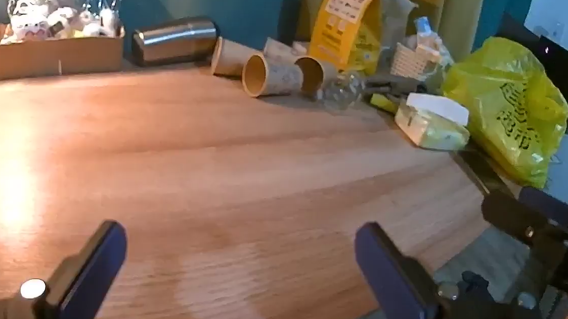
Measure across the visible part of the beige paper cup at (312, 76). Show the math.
True size ≈ 6.8 cm
Endpoints: (306, 95), (318, 59)
Apparent size = √((318 − 306)² + (95 − 59)²) = 38 px
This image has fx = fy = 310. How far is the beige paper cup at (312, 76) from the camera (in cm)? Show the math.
Depth = focal length × true size ÷ apparent size = 310 × 6.8 ÷ 38 = 55.5 cm
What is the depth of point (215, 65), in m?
0.528
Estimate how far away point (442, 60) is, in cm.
50.7
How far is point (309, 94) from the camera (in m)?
0.542
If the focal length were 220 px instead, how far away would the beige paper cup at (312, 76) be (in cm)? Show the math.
Depth = focal length × true size ÷ apparent size = 220 × 6.8 ÷ 38 = 39.4 cm
